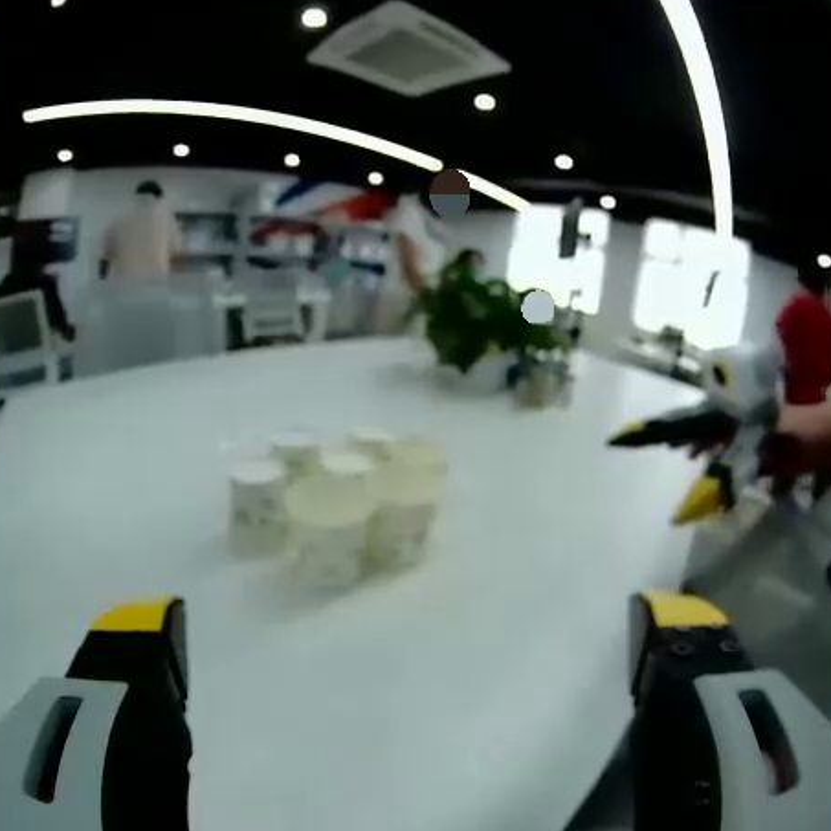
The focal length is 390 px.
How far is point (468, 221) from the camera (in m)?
5.621
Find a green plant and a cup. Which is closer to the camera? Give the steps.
Green plant: at (474, 314), depth ≈ 79.1 cm
Cup: at (331, 510), depth ≈ 30.4 cm
Compare the depths: 30.4 < 79.1
Closer to the camera: cup
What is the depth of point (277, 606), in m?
0.296
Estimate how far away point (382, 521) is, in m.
0.327
